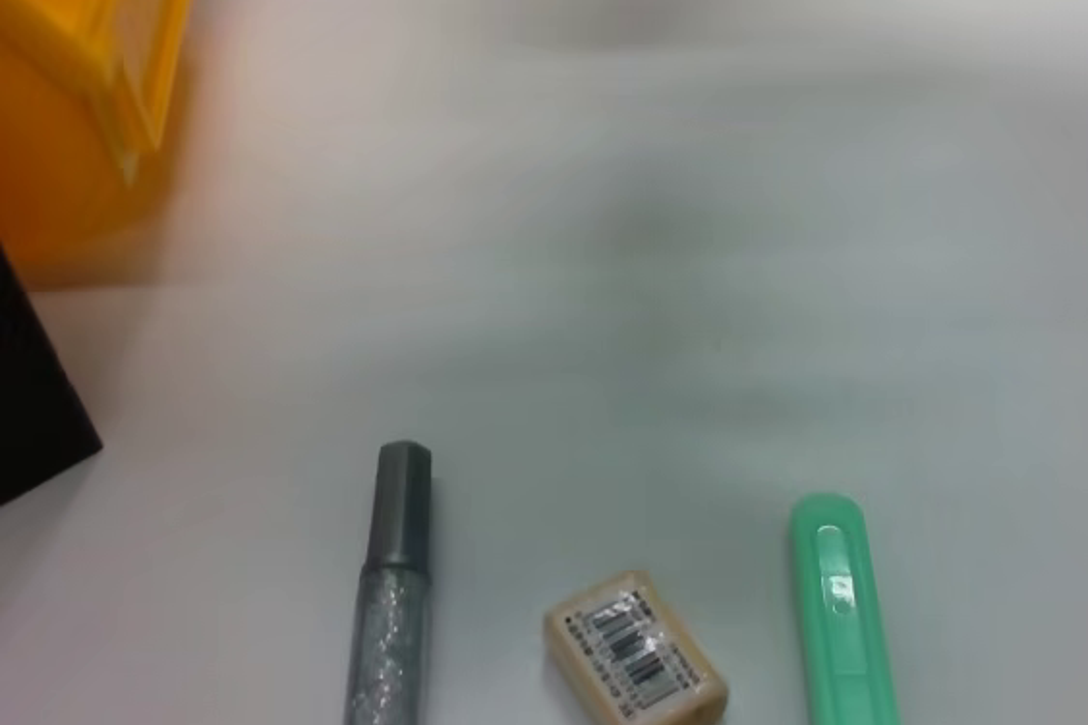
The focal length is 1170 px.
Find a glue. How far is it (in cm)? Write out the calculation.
Pixel: (377, 720)
Edge pixels: (349, 674), (424, 679)
Apparent span = √((424 - 349)² + (679 - 674)²) = 75 px
True span ≈ 1.4 cm
Distance = focal length · true span / apparent span = 1170 · 1.4 / 75 = 21.8 cm
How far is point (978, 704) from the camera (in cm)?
22.7
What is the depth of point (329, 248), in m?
0.309
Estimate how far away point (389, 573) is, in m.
0.231
